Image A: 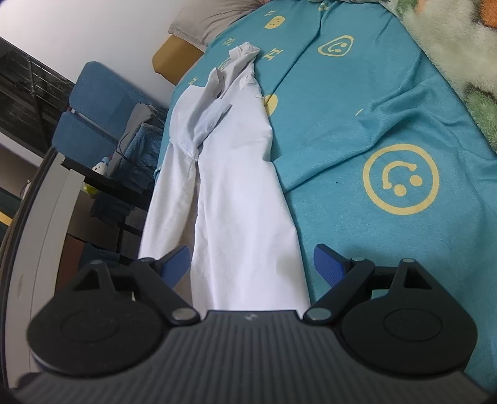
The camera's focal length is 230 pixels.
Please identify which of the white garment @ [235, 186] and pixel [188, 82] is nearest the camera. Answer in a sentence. The white garment @ [235, 186] is closer.
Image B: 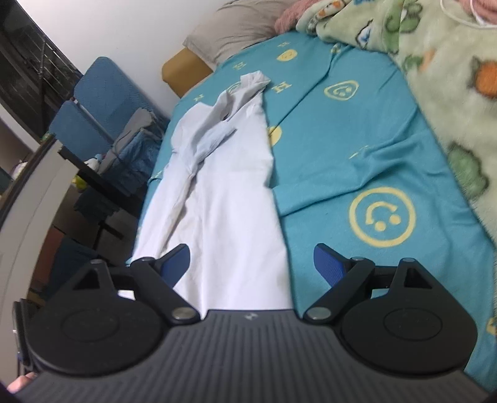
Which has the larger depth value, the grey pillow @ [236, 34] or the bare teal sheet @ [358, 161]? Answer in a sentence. That would be the grey pillow.
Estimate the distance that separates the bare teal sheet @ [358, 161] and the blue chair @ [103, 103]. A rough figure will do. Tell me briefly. Roughly 145 centimeters.
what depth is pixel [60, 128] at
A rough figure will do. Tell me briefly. About 115 centimeters from the camera.
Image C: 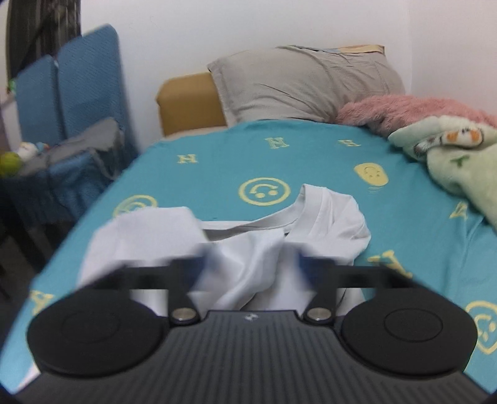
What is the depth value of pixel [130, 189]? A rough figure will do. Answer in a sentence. That's 38 centimeters.
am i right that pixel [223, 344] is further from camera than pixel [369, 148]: nope
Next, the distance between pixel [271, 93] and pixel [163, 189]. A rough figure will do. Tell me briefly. roughly 42 centimeters
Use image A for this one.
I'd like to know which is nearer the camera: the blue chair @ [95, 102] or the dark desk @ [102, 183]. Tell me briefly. Closer: the dark desk
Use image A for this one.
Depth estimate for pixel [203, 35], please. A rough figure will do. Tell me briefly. Estimated at 80 centimeters.
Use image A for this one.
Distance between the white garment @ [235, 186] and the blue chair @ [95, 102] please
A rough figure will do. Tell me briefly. About 133 centimeters apart.
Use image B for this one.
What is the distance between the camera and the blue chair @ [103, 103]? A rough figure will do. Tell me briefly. Around 113 centimeters.
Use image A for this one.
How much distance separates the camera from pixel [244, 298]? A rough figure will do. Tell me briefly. Estimated at 22 centimeters.
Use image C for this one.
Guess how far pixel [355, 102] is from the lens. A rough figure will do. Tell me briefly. Maybe 62 centimeters.
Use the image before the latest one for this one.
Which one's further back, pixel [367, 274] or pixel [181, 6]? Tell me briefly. pixel [181, 6]
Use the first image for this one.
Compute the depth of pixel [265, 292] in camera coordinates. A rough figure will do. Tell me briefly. Maybe 21 centimeters.
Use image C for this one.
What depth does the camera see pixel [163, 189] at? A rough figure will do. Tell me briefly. Looks like 37 centimeters.
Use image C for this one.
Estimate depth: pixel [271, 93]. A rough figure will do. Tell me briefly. 61 centimeters.
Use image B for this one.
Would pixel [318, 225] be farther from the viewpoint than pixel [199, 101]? nope
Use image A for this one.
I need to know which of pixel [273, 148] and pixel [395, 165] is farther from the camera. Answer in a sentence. Pixel [273, 148] is deeper.
